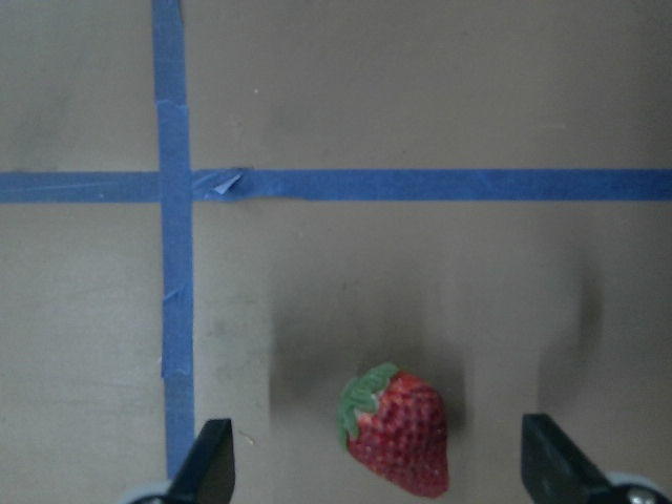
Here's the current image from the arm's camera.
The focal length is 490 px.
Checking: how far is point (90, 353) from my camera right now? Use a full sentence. The distance from the camera to point (90, 353) comes out to 163 millimetres.
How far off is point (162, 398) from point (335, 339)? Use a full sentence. The distance of point (335, 339) from point (162, 398) is about 62 millimetres.
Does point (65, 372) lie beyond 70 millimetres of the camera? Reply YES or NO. YES
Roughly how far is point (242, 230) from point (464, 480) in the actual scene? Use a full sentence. The actual distance between point (242, 230) and point (464, 480) is close to 111 millimetres.
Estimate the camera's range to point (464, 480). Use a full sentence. Point (464, 480) sits 163 millimetres from the camera.
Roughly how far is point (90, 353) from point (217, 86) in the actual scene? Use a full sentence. The estimated distance from point (217, 86) to point (90, 353) is 98 millimetres.
